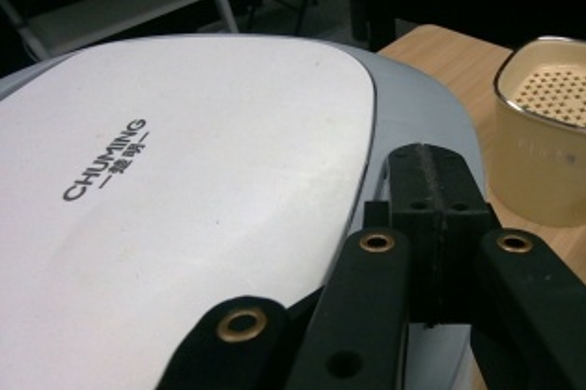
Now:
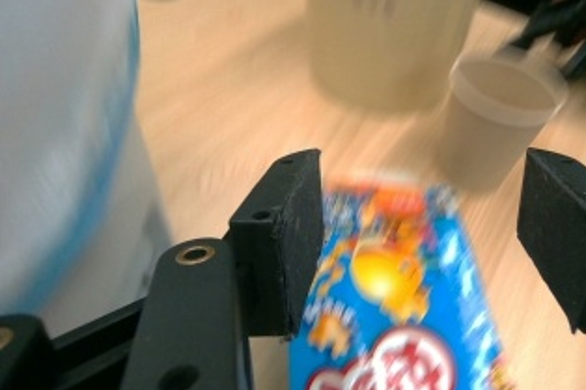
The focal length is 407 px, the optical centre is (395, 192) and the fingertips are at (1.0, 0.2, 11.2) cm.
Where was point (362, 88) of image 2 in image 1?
[539, 209]
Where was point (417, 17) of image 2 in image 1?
out of view
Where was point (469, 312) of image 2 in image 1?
out of view
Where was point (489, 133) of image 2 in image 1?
out of view
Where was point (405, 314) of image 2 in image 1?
out of view
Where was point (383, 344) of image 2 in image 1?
out of view
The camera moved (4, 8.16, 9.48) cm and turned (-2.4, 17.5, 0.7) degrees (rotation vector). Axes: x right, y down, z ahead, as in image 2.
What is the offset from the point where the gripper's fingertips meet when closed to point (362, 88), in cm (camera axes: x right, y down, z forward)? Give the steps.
In image 1: (539, 209)
Lens distortion: small
Corrected for the turn = (539, 209) rotated by (2.4, -17.5, -0.7) degrees = (409, 190)
Shift in y = 190 - 88 = 102 px
Pixels from centre = 190 - 192 = -2 px
Depth = (focal length × move down - pixels from centre × move ahead) / shift = (407 × 8.16 - (-2) × 9.48) / 102 = (3321.12 - (-18.96)) / 102 = 3340.08 / 102 = 32.7 cm
Right of the camera = (x - centre x) × depth / focal length = (362 - 395) × 32.7 / 407 = -2.7 cm
Down from the camera = (y - centre y) × depth / focal length = (88 - 192) × 32.7 / 407 = -8.4 cm
Offset = (right, down, depth) - fingertips = (-2.7, -8.4, 32.7) - (1.0, 0.2, 11.2) = (-3.7, -8.6, 21.5) cm
If I closed now, would that point be between the fingertips? no
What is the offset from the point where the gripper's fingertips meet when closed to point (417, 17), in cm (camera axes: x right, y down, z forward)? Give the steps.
In image 1: out of view, so can't triangulate
Depth ≈ 27.7 cm
Right of the camera = (x - centre x) × depth / focal length = (417 - 395) × 27.7 / 407 = 1.5 cm
Down from the camera = (y - centre y) × depth / focal length = (17 - 192) × 27.7 / 407 = -11.9 cm
Offset = (right, down, depth) - fingertips = (1.5, -11.9, 27.7) - (1.0, 0.2, 11.2) = (0.5, -12.1, 16.5) cm
If I closed now, would that point be between the fingertips? no
